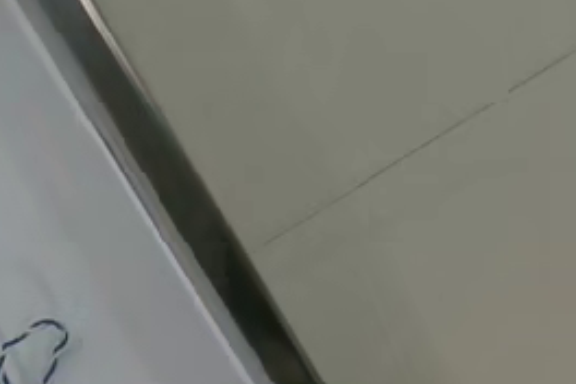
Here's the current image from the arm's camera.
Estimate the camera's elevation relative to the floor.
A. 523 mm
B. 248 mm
B
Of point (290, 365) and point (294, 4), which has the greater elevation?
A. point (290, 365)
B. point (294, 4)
A
